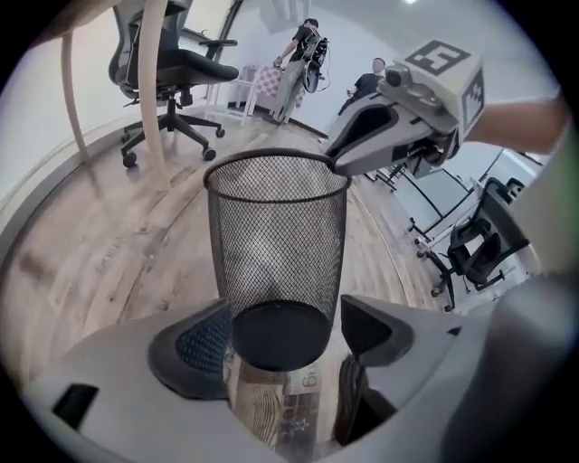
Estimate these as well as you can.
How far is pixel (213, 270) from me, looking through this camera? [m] Approx. 0.320 m.
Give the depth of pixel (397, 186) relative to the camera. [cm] Approx. 201.6 cm.
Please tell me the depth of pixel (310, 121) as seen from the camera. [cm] Approx. 233.2 cm.
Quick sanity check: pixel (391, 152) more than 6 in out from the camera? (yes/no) No.
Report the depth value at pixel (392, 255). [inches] Approx. 28.7 in.
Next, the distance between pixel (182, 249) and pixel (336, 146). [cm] Approx. 40.4 cm.
